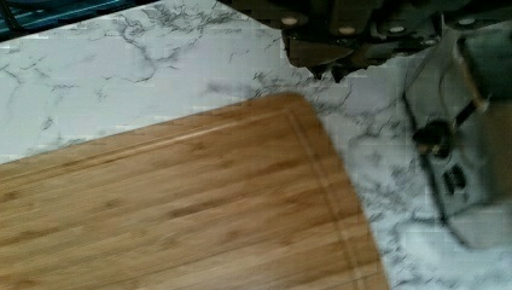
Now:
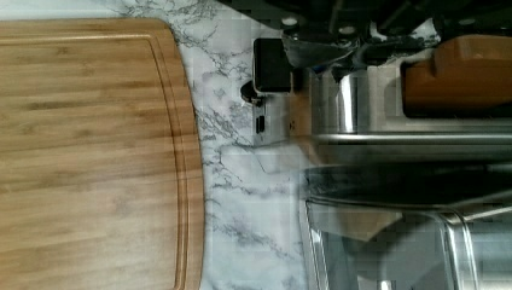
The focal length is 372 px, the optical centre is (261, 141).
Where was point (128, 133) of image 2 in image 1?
[282, 227]
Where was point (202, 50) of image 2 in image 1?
[341, 114]
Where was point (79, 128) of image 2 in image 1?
[226, 230]
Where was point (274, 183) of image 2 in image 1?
[481, 265]
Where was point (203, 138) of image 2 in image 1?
[369, 219]
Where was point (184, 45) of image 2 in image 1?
[321, 113]
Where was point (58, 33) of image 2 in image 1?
[190, 129]
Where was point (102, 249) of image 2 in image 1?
out of view
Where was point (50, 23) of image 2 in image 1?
[181, 121]
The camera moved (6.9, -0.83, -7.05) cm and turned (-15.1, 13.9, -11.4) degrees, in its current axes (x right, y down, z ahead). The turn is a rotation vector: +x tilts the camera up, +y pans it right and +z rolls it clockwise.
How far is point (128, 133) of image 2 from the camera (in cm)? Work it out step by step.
Same point in image 1: (282, 227)
Lens distortion: small
With the camera's turn undone = (282, 227) rotated by (15.1, -13.9, 11.4) degrees = (184, 122)
Disparity in x = 184 - 128 = 56 px
Pixels from centre = 184 - 261 = -77 px
Depth = (focal length * move right - pixels from centre * move ahead) / disparity = (372 * 6.9 - (-77) * (-7.05)) / 56 = (2566.8 - 542.85) / 56 = 2023.95 / 56 = 36.1 cm
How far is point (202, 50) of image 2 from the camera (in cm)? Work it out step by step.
Same point in image 1: (341, 114)
Lens distortion: small
With the camera's turn undone = (341, 114) rotated by (15.1, -13.9, 11.4) degrees = (265, 21)
Disparity in x = 265 - 202 = 63 px
Pixels from centre = 265 - 261 = 4 px
Depth = (focal length * move right - pixels from centre * move ahead) / disparity = (372 * 6.9 - 4 * (-7.05)) / 63 = (2566.8 - (-28.2)) / 63 = 2595 / 63 = 41.2 cm
